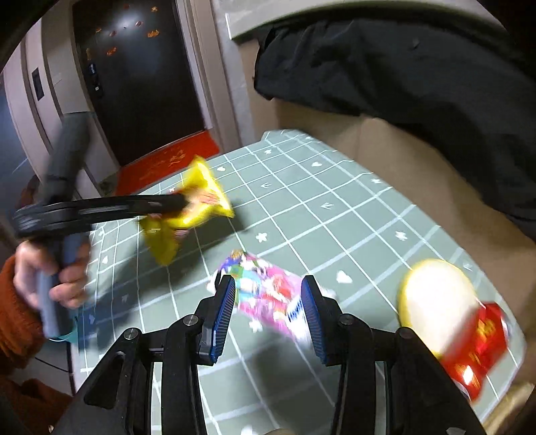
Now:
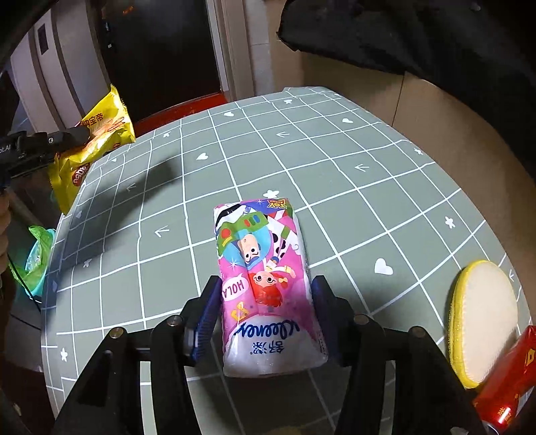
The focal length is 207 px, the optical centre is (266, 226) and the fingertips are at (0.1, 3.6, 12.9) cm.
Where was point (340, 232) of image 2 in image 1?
[310, 257]
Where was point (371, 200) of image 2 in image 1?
[334, 230]
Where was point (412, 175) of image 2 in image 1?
[369, 204]
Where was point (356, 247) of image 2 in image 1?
[323, 266]
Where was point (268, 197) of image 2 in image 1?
[259, 239]
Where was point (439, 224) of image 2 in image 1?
[390, 239]
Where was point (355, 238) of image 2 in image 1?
[321, 260]
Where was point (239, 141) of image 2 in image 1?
[232, 194]
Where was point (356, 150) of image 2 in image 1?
[323, 191]
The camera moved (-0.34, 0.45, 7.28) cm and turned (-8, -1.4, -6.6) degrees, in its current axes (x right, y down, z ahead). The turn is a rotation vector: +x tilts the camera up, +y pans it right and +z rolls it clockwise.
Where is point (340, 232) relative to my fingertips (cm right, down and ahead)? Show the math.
Same point in image 1: (310, 257)
Lens distortion: too large to triangulate
Depth ≈ 14.4 cm
Right of the camera ≈ 5.4 cm
Down from the camera ≈ 0.4 cm
From the fingertips = (right, down, depth) - fingertips = (5.4, 0.4, 14.4) - (0.1, 3.6, 12.9) = (5.3, -3.2, 1.5) cm
Is that point where the fingertips would close? no
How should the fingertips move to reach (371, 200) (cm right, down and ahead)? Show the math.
Same point in image 1: (334, 230)
Lens distortion: too large to triangulate
Depth ≈ 15.9 cm
Right of the camera ≈ 8.9 cm
Down from the camera ≈ -2.3 cm
From the fingertips = (right, down, depth) - fingertips = (8.9, -2.3, 15.9) - (0.1, 3.6, 12.9) = (8.8, -5.9, 3.0) cm
Is that point where the fingertips would close? no
